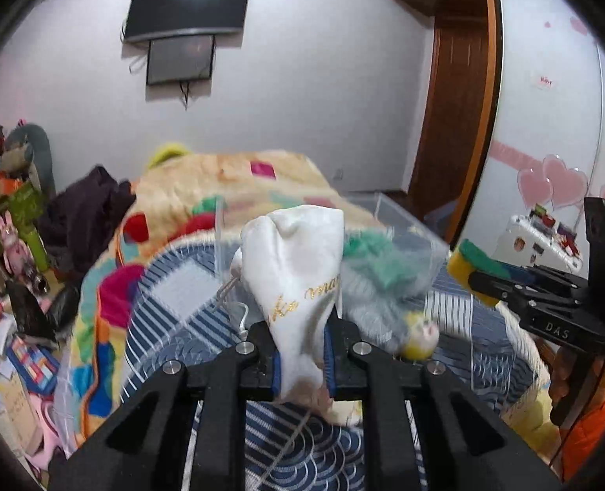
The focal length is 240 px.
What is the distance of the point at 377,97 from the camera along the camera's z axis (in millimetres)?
1658

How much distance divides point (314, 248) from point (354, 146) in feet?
6.464

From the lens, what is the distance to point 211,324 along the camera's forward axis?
0.219 m

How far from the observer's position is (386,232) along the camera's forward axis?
36.6 cm

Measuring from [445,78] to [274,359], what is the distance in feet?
8.031

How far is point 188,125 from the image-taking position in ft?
4.034

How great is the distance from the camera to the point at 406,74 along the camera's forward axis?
1.618 meters

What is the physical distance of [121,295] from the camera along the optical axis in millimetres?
378

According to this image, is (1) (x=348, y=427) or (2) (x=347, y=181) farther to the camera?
(2) (x=347, y=181)

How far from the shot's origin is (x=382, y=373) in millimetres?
63

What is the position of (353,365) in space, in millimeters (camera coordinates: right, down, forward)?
(17, 40, 72)

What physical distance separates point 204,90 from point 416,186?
2027 millimetres

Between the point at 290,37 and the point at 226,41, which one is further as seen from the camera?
the point at 290,37

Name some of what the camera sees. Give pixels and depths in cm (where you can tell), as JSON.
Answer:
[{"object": "green-and-yellow sponge", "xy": [471, 262], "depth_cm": 17.0}, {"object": "colourful blanket", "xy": [234, 180], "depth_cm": 69.2}, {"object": "silvery bag", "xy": [367, 313], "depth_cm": 21.1}, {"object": "white drawstring pouch", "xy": [300, 274], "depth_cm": 10.0}, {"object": "yellow face ball", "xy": [420, 335], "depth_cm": 19.5}, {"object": "clear plastic bin", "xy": [402, 239]}]

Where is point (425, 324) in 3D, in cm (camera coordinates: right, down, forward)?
(11.9, 7.7, 20.3)

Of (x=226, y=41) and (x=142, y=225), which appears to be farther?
(x=226, y=41)

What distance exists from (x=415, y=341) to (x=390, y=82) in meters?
2.150

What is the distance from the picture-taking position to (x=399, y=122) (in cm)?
189.3
